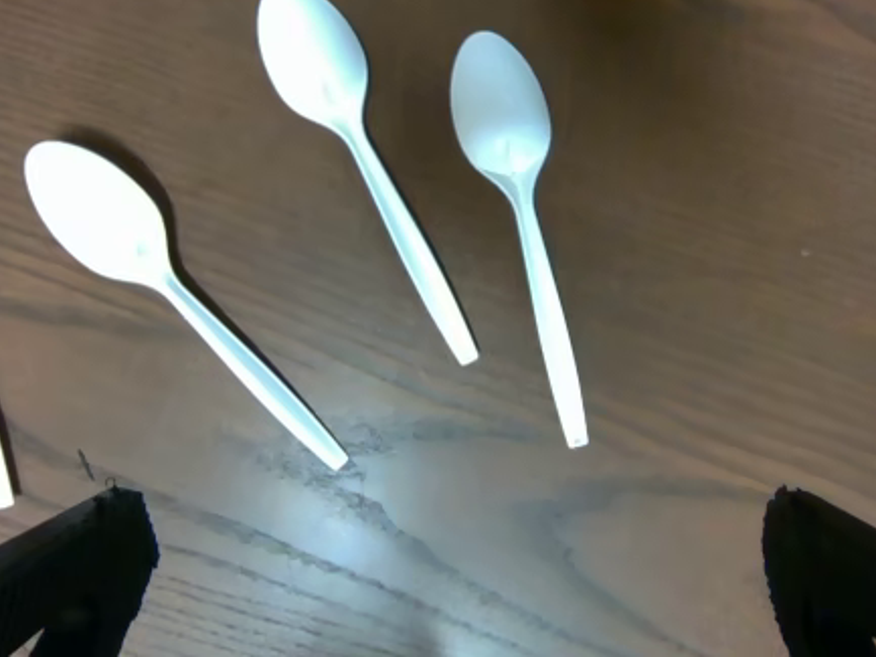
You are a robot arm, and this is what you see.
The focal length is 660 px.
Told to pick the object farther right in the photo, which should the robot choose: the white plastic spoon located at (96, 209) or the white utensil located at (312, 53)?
the white utensil
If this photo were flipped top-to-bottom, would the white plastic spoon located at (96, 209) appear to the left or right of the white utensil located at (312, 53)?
left
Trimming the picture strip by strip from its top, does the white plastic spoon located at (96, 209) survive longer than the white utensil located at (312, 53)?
yes
